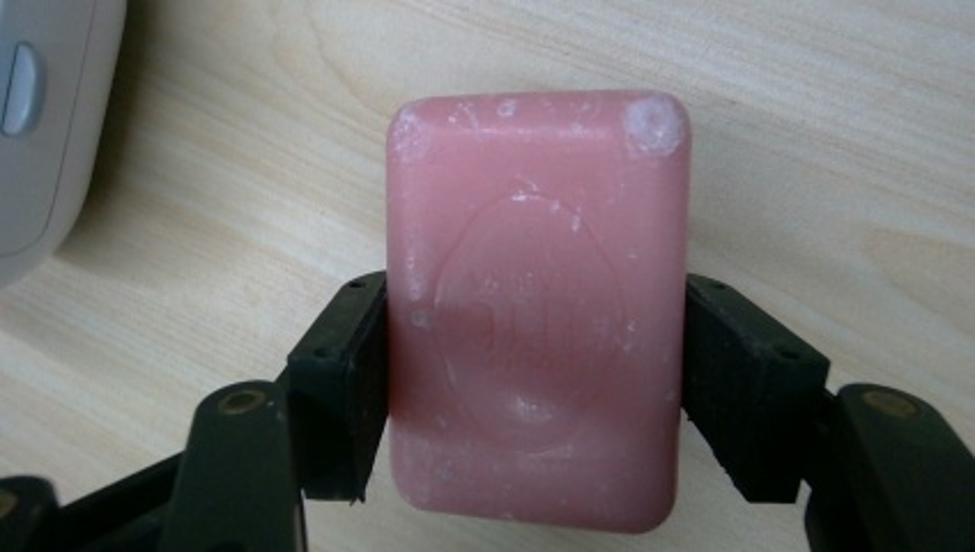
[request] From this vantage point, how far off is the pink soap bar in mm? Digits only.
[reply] 79
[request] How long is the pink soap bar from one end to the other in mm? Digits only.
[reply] 71
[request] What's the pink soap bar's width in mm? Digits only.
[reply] 49
